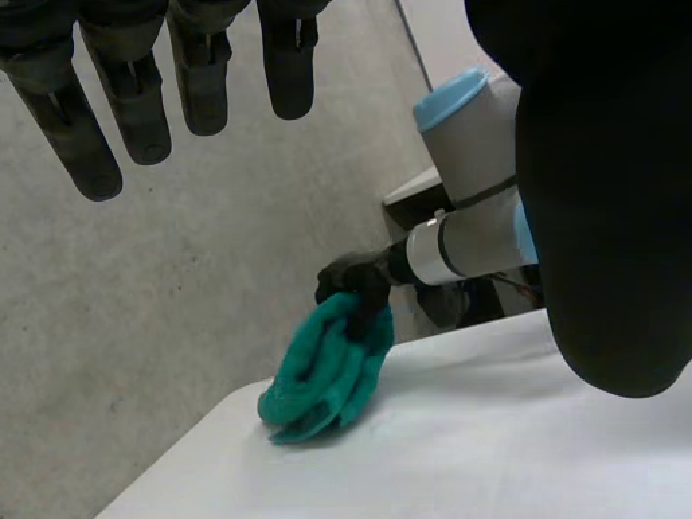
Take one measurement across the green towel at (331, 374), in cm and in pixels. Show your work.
True size ≈ 10.6 cm
Opposite edges: (288, 350), (369, 396)
Size in pixels = √((369 - 288)² + (396 - 350)²) = 93 px
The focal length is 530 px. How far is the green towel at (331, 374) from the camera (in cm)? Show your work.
Distance from the camera = focal length × true size / size in pixels = 530 × 10.6 / 93 = 60.4 cm
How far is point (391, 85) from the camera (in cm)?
213.1
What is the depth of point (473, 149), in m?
0.436
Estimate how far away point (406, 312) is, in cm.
161.1
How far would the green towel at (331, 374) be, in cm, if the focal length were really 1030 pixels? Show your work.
Distance from the camera = focal length × true size / size in pixels = 1030 × 10.6 / 93 = 117.4 cm
